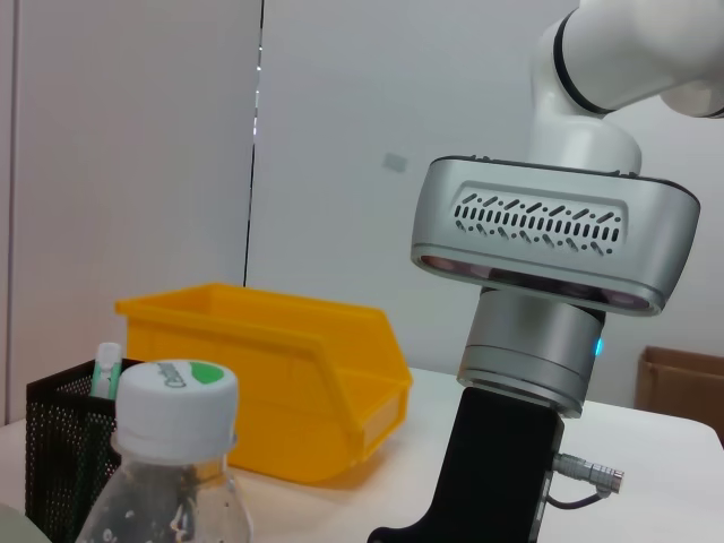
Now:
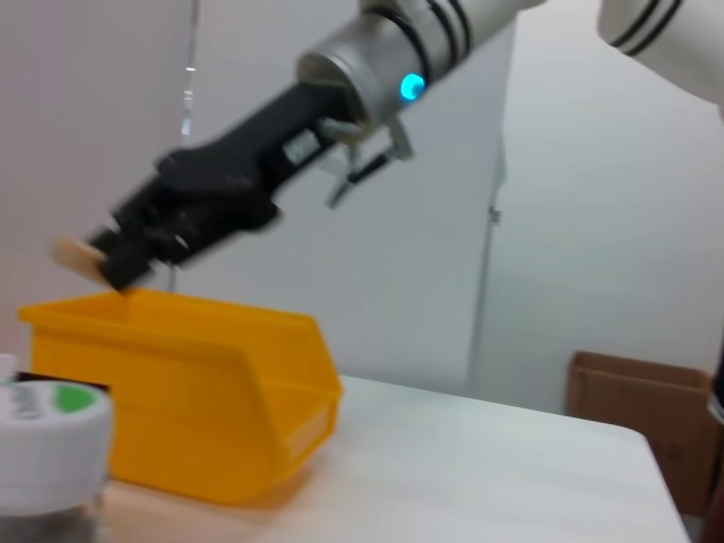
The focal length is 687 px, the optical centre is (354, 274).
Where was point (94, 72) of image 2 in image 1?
[175, 81]
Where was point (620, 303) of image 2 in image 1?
[693, 296]
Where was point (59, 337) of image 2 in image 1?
[152, 328]
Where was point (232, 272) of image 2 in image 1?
[302, 267]
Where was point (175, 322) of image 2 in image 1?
[254, 315]
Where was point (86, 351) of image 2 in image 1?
[177, 341]
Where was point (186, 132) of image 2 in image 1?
[257, 135]
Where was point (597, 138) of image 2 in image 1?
[668, 126]
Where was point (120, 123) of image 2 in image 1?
[198, 128]
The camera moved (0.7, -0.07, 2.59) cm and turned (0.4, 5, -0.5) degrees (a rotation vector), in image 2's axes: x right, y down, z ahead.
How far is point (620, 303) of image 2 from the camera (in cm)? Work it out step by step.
In image 1: (693, 296)
Lens distortion: small
With the camera's turn undone = (693, 296) rotated by (-0.4, -5, 0.5) degrees = (621, 302)
Disparity in x = 621 − 620 = 1 px, too small to triangulate
Depth by eye ≈ 274.7 cm
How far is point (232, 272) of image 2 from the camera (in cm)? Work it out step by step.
In image 1: (302, 267)
Lens distortion: small
With the camera's turn undone = (302, 267) rotated by (-0.4, -5, 0.5) degrees = (241, 271)
Disparity in x = 241 − 232 = 9 px, too small to triangulate
Depth by eye ≈ 91.9 cm
